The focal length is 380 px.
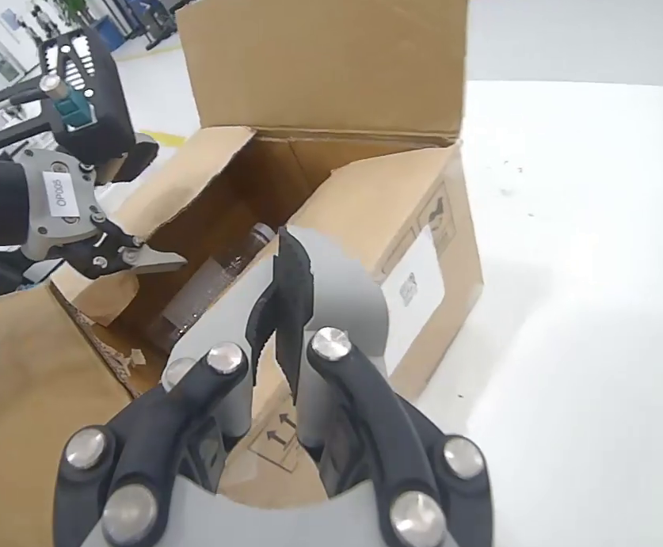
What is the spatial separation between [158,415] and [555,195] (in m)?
0.407

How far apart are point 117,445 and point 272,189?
0.344m

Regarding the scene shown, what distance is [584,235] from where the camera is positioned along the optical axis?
13.54 inches

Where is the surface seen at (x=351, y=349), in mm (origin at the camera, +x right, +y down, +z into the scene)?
(4, 17, 87)

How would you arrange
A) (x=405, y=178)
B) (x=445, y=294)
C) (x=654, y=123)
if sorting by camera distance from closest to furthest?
(x=405, y=178), (x=445, y=294), (x=654, y=123)

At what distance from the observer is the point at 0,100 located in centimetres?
16.7

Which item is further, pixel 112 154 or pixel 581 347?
pixel 581 347

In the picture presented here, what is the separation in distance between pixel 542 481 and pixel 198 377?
0.881ft

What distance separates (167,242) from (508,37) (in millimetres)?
1891

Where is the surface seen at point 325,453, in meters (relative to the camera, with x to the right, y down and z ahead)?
(-0.002, 0.044, 0.094)

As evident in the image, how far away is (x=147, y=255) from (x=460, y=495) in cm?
28.0

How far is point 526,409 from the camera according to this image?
286mm

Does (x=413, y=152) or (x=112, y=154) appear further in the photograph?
(x=413, y=152)

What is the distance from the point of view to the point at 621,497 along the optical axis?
0.785ft

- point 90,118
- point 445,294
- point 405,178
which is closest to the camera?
point 90,118

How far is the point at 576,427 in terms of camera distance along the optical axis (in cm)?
26.9

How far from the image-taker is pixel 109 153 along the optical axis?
193 millimetres

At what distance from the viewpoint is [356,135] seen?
28.3 cm

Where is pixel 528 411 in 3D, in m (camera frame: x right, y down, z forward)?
(0.139, 0.097, 0.285)

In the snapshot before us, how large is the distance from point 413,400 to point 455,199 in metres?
0.161

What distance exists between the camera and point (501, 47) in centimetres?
163.0

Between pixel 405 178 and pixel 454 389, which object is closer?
pixel 405 178

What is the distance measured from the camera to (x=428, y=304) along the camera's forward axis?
268 mm
